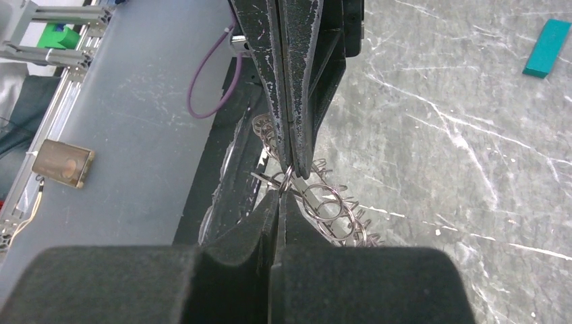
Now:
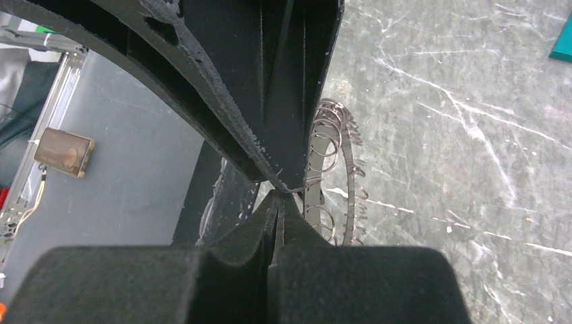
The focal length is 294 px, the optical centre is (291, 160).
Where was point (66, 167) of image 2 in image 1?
[65, 177]
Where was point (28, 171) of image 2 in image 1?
[25, 183]
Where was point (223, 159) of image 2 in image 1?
[222, 168]
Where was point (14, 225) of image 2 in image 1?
[9, 236]
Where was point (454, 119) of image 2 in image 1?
[440, 129]
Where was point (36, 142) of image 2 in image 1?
[34, 153]
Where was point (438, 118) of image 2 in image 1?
[425, 128]
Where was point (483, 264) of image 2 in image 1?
[470, 264]
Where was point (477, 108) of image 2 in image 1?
[461, 119]
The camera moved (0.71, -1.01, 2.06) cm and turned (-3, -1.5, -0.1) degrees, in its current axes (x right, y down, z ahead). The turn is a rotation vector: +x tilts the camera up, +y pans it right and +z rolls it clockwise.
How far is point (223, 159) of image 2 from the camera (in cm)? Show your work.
In image 1: (222, 168)
Lens distortion: small
Corrected for the turn = (222, 168) rotated by (3, 1.5, 0.1) degrees = (230, 152)
Disparity in x = 230 - 223 = 7 px, too small to triangulate
Estimated depth: about 46.4 cm
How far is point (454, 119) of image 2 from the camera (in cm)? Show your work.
In image 1: (440, 129)
Lens distortion: small
Corrected for the turn = (440, 129) rotated by (3, 1.5, 0.1) degrees = (451, 113)
Disparity in y = 113 - 119 = -6 px, too small to triangulate
Estimated depth: about 36.8 cm
